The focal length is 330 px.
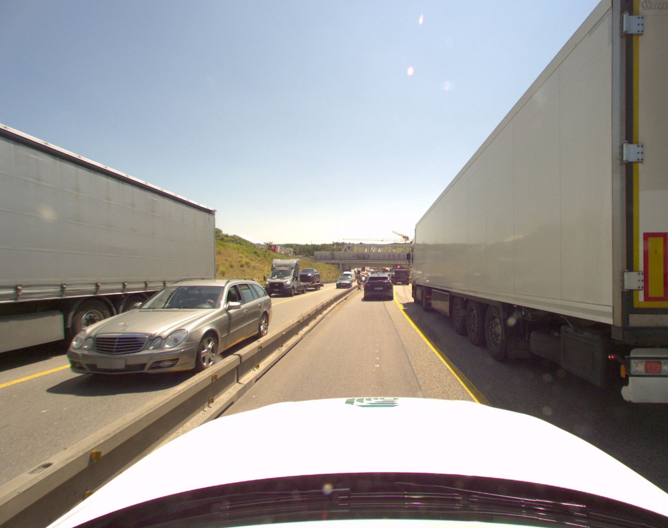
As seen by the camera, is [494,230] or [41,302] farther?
[41,302]

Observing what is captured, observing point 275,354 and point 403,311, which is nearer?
point 275,354

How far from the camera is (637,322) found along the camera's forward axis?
2.26 m

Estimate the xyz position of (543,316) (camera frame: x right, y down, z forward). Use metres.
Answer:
(2.78, 0.68, 4.06)

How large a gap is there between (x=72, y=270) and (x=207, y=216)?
19.2 feet

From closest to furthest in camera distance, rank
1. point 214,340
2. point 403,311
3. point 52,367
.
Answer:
point 214,340, point 52,367, point 403,311

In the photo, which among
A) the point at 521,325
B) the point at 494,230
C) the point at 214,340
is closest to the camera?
the point at 521,325

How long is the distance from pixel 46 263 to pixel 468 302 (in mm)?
8457

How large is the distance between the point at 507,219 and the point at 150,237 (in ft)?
29.4

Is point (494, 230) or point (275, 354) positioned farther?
point (275, 354)

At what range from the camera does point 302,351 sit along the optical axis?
674 centimetres

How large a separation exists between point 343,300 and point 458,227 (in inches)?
526

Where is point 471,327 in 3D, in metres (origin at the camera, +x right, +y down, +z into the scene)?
(3.04, 1.39, 6.90)

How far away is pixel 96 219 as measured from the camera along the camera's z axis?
25.6 ft

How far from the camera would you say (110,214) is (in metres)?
8.20

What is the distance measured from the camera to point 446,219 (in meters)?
8.90

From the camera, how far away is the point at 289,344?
22.7 ft

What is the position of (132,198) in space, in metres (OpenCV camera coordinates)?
(-5.03, -1.62, 8.93)

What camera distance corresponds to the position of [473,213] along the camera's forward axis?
6.48 m

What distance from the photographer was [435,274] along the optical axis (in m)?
10.5

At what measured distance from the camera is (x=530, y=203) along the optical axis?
4014 mm

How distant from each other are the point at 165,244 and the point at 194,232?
174 cm

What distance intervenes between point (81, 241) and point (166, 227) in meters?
2.96
